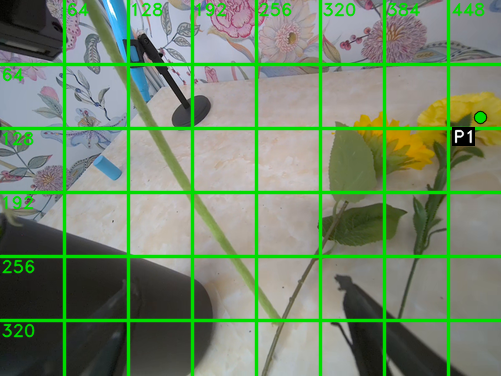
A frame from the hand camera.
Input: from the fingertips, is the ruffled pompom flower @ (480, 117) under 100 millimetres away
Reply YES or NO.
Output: NO.
